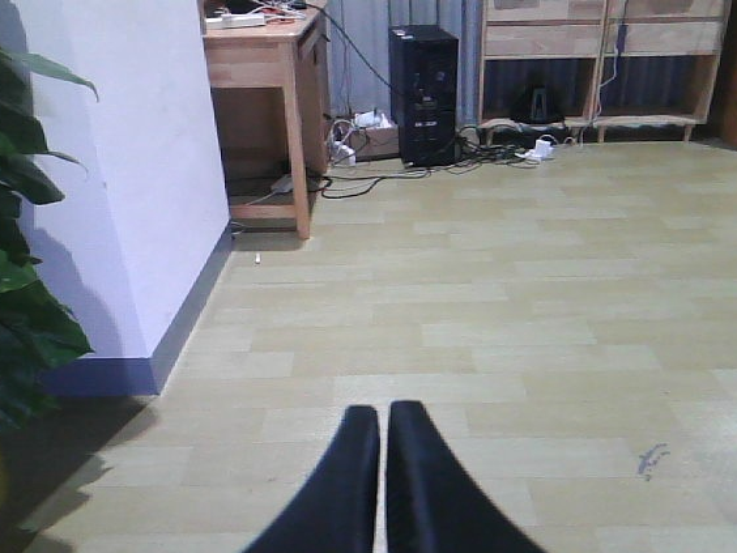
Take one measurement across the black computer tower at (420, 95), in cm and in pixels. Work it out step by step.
True span ≈ 30.9 cm
Edge pixels: (392, 95), (456, 95)
Span in the image = 456 - 392 = 64 px
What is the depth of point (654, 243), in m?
2.303
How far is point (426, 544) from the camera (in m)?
0.073
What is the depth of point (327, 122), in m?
3.106
